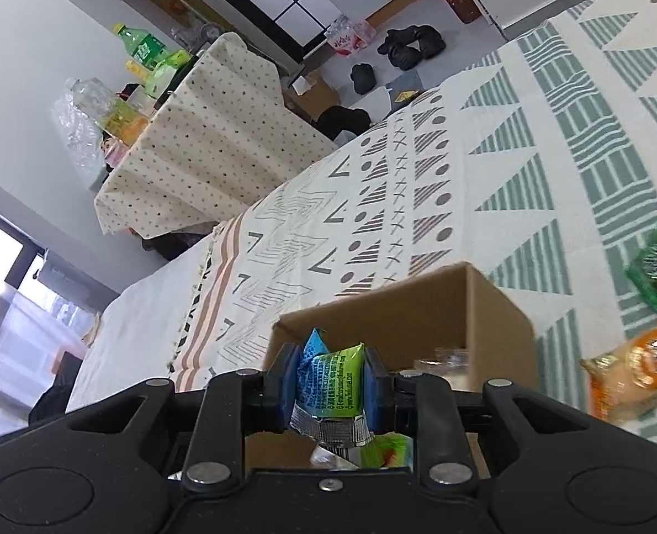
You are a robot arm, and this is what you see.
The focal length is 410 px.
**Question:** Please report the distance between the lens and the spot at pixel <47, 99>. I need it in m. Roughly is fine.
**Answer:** 1.4

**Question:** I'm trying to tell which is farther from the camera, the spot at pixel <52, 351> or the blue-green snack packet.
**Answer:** spot at pixel <52, 351>

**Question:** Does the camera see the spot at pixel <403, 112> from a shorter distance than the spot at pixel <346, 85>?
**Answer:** Yes.

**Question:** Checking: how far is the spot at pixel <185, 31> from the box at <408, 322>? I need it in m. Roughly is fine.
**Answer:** 3.2

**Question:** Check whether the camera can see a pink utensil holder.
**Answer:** No.

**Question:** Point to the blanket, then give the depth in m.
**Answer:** <568, 157>, 0.3m

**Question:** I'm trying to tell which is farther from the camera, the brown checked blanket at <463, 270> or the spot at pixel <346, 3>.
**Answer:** Not in view.

